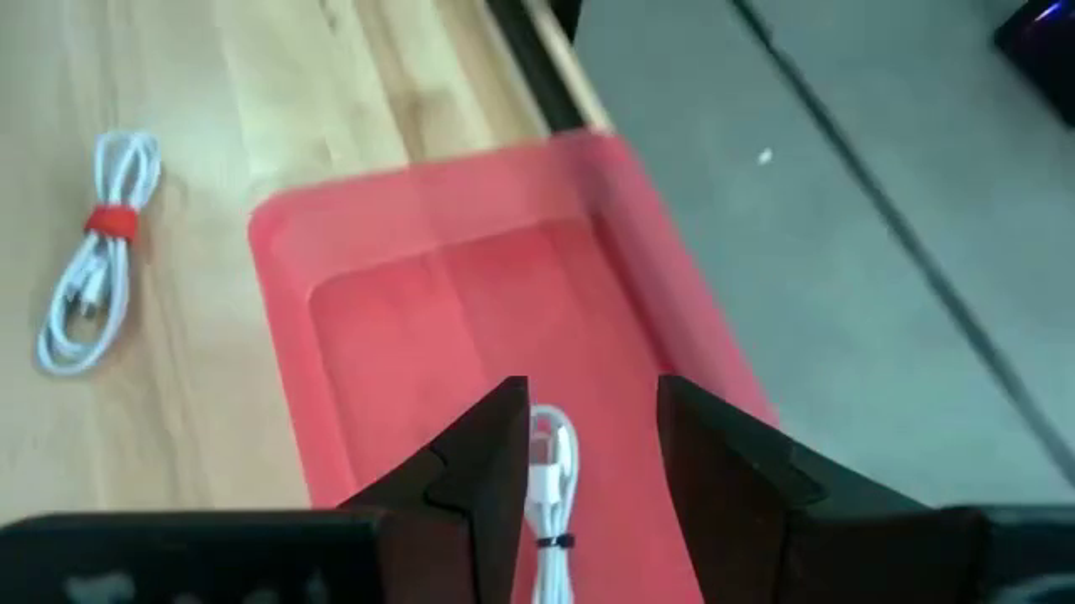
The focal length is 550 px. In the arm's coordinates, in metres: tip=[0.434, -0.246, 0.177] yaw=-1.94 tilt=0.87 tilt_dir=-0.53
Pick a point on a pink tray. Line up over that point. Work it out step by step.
Pink tray: pixel (467, 270)
Where the gripper would land: (499, 513)
Gap right in the image ≈ -0.025 m
Gap up in the image ≈ 0.130 m
Image right, in the arm's axes = (cos(yaw), sin(yaw)) = (cos(-1.94), sin(-1.94)) = (-0.361, -0.933)
Image up, in the arm's axes = (-sin(yaw), cos(yaw)) = (0.933, -0.361)
Move = gap right × image right + gap up × image up = -0.025 × (-0.361, -0.933) + 0.130 × (0.933, -0.361) = (0.130, -0.024) m
New position = tip + move = (0.434, -0.246) + (0.130, -0.024) = (0.564, -0.270) m
Length of the move = √(0.130² + (-0.024)²) = 0.132 m
Lined up to begin with (within 0.02 m)? 0.132 ≥ 0.02, so no
